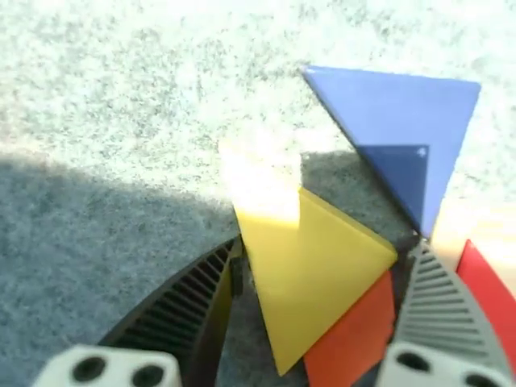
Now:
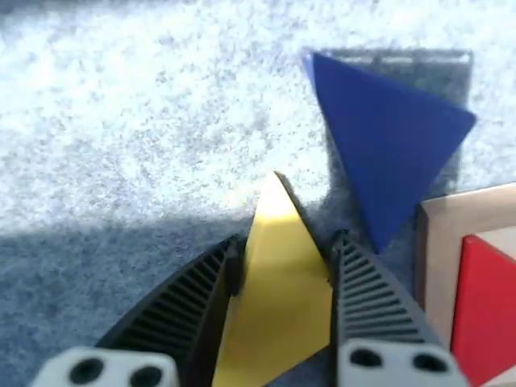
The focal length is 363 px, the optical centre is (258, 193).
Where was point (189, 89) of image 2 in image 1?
[273, 12]
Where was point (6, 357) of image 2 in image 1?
out of view
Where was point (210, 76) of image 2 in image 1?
[295, 6]
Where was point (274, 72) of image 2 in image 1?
[352, 20]
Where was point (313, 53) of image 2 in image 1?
moved
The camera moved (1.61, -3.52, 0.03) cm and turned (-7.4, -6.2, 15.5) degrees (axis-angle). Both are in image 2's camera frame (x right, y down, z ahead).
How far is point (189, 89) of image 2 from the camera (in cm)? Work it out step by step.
Match in image 1: (273, 12)
Lens distortion: small
Without the rotation = (273, 12) rotated by (7.4, 6.2, -15.5) degrees = (255, -54)
Shift in y = -54 − 89 = -143 px
Pixels from centre = -54 − 193 = -247 px
Depth = (focal length × move down − pixels from centre × move ahead) ÷ shift = (363 × (-3.52) − (-247) × 0.03) ÷ (-143) = (-1277.76 − (-7.41)) ÷ (-143) = -1270.35 ÷ (-143) = 8.9 cm
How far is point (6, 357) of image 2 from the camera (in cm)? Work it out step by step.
Match in image 1: out of view, so can't triangulate
Depth ≈ 14.7 cm
